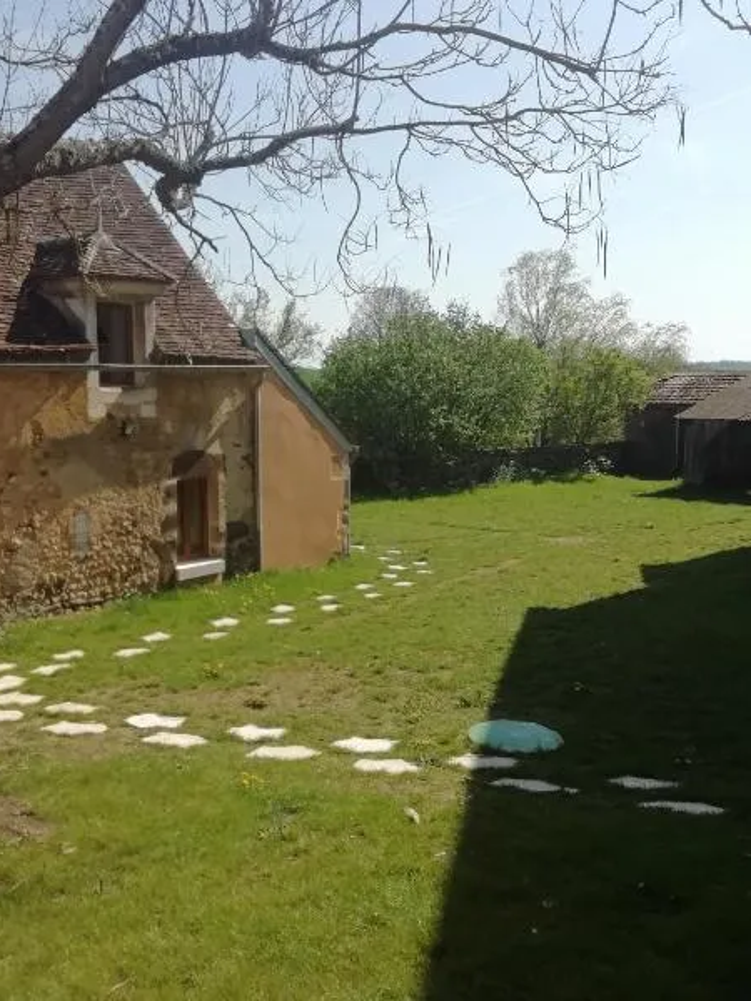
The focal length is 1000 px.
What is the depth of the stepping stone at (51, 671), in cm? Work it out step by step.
Endpoints: (31, 674), (70, 666)
True span ≈ 40.1 cm
Apparent span = sqrt((70 - 31)^2 + (674 - 666)^2) = 40 px
Depth = focal length * true span / apparent span = 1000 * 40.1 / 40 = 1002.5 cm
